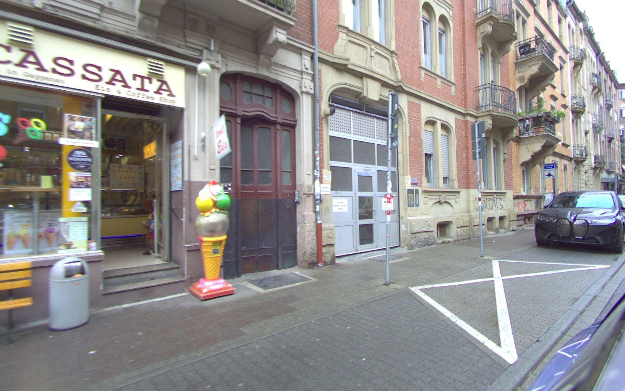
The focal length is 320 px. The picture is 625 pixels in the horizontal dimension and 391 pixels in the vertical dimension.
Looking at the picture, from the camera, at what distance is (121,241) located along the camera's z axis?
279 inches

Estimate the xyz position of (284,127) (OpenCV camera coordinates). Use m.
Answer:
(-0.49, -1.27, 6.60)

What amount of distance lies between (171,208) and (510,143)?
47.6ft

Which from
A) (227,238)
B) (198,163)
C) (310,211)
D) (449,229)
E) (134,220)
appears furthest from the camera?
(449,229)

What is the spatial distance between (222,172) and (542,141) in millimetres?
15222

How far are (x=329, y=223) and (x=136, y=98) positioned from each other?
4294 millimetres

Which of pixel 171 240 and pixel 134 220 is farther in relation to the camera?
pixel 134 220

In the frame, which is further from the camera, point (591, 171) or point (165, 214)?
point (591, 171)

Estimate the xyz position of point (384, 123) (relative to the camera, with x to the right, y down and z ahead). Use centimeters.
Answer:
(212, -182, 895)

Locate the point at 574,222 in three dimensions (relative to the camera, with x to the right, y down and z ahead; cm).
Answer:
(731, 80, 888)

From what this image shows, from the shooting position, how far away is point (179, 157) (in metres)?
5.22

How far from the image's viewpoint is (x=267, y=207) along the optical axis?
20.9ft

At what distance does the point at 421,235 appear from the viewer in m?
9.28

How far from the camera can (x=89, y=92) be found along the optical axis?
13.9 ft

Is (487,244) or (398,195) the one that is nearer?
(398,195)

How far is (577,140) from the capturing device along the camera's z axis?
2430 centimetres

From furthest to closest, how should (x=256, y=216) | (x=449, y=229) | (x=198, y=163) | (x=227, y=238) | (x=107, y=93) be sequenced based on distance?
(x=449, y=229) → (x=256, y=216) → (x=227, y=238) → (x=198, y=163) → (x=107, y=93)

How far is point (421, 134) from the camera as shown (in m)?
9.74

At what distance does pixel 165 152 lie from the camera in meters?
5.51

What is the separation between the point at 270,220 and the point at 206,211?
181cm

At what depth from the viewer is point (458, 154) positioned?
446 inches

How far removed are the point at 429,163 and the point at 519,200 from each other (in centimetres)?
725

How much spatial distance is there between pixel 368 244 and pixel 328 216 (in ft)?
6.04
